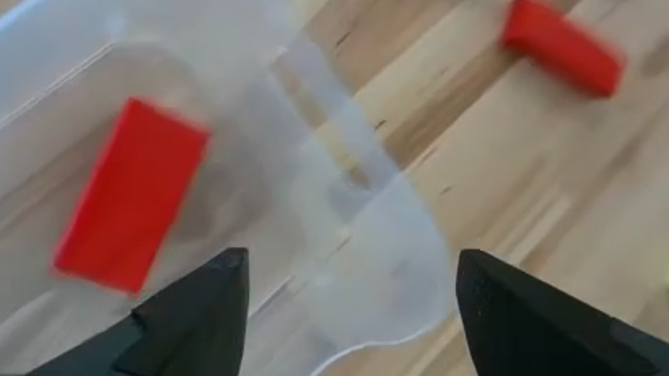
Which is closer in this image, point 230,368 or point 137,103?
point 230,368

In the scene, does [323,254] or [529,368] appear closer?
[529,368]

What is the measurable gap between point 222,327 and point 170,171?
104mm

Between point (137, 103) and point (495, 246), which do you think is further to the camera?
point (495, 246)

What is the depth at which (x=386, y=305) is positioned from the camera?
25.2 cm

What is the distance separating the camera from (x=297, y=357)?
23.3 centimetres

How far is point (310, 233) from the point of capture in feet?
0.758

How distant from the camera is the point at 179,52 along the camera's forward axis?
200 millimetres

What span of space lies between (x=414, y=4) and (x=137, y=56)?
127mm

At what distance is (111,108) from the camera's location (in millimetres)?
191

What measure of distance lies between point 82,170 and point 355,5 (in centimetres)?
13.3

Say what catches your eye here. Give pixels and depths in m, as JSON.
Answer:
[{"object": "red block", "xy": [134, 192], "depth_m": 0.170}]

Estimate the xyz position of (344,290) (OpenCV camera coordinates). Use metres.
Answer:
(0.004, 0.047, 0.241)

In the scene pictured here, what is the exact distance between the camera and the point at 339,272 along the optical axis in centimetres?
23.9

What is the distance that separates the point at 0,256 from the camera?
179mm

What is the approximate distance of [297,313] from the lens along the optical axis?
23.2cm

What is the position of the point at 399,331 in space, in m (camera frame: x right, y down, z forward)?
(0.031, 0.069, 0.257)
